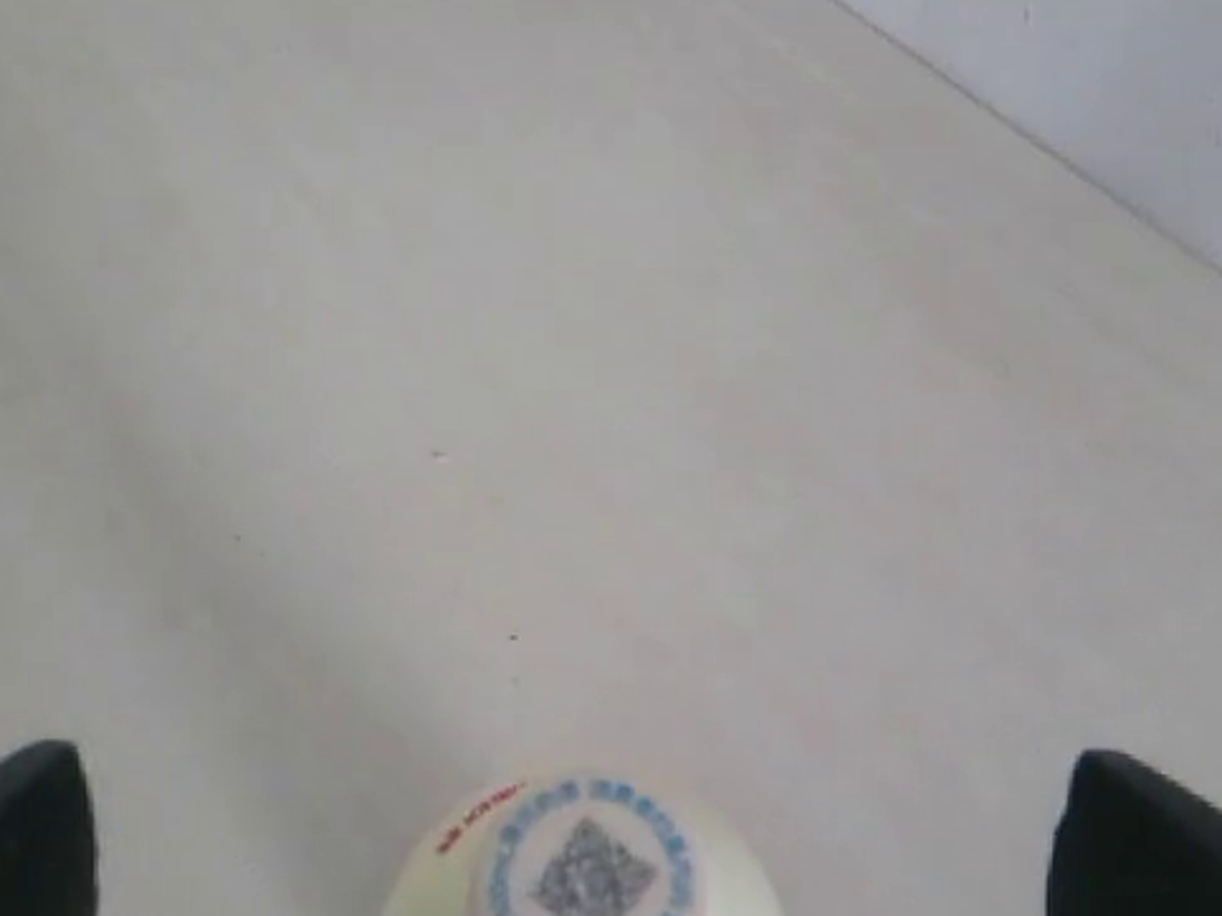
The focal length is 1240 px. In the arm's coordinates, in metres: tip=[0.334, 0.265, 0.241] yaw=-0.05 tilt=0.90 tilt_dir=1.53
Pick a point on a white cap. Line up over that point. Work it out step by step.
White cap: at (585, 881)
Where the gripper would land: (582, 906)
Gap right in the picture ≈ 0.001 m
Gap up in the picture ≈ 0.003 m
Picture right, in the arm's axes = (cos(yaw), sin(yaw)) = (cos(-0.05), sin(-0.05)) = (0.999, -0.050)
Picture up, in the arm's axes = (-sin(yaw), cos(yaw)) = (0.050, 0.999)
Move = gap right · picture right + gap up · picture up = 0.001 · (0.999, -0.050) + 0.003 · (0.050, 0.999) = (0.001, 0.003) m
New position = tip + move = (0.334, 0.265) + (0.001, 0.003) = (0.335, 0.268) m
Distance to move = √(0.001² + 0.003²) = 0.003 m
Lined up already (within 0.02 m)? 0.003 < 0.02, so yes
